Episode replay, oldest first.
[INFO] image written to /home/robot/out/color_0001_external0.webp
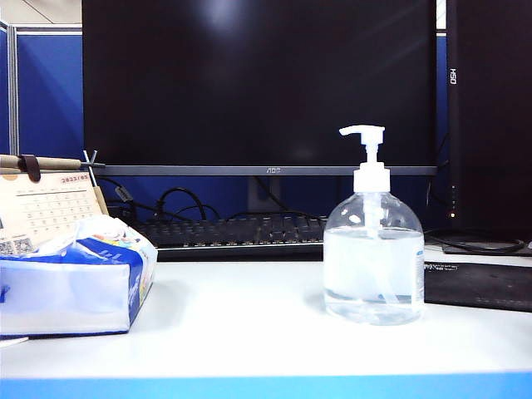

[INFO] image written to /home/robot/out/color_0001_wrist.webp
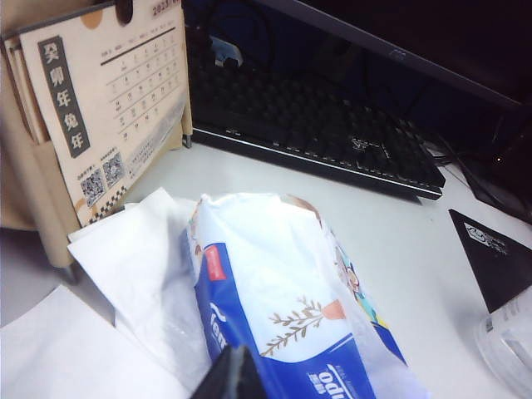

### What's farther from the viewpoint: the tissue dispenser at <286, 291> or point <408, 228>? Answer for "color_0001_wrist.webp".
point <408, 228>

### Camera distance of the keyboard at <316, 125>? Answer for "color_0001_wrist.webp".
45.4 cm

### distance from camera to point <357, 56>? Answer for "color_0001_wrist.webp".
59.5 cm

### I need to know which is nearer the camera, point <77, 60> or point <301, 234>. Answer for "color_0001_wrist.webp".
point <77, 60>

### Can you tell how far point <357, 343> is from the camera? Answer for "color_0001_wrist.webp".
20.5 cm

